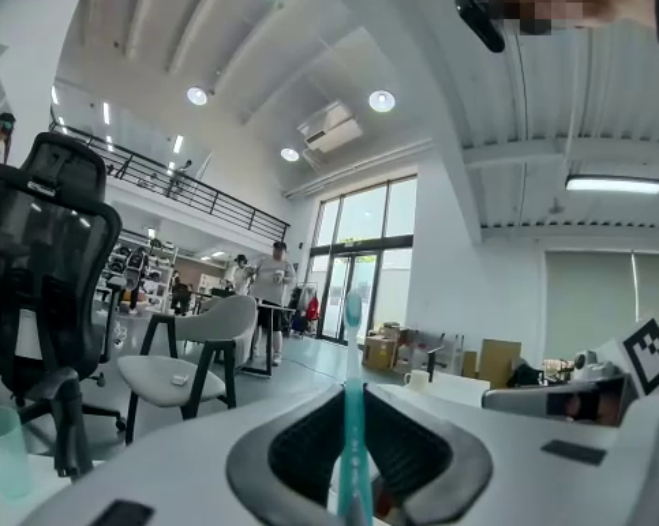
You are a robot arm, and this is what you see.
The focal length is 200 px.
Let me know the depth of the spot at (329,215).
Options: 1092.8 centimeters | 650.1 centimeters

650.1 centimeters

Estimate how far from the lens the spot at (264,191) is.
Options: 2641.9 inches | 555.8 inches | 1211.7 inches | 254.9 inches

254.9 inches

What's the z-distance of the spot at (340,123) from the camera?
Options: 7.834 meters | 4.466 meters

4.466 meters

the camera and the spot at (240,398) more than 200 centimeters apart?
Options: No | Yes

No

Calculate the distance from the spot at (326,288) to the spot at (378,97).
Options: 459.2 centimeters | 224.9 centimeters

459.2 centimeters

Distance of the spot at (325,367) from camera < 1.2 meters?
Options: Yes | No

No

